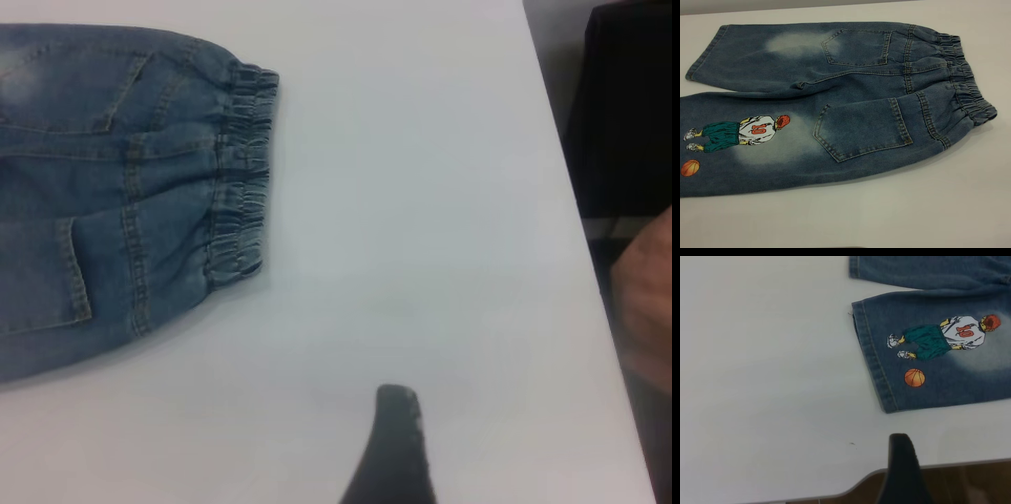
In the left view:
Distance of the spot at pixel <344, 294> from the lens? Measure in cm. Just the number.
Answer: 46.0
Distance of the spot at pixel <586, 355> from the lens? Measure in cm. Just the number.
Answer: 42.9
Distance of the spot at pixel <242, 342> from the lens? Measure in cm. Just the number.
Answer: 44.3
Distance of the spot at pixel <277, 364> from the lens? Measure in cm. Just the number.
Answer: 43.4
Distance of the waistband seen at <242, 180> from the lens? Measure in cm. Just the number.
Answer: 50.9
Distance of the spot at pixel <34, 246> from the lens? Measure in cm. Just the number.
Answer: 46.9
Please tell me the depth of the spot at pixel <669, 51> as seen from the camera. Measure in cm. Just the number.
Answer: 72.6
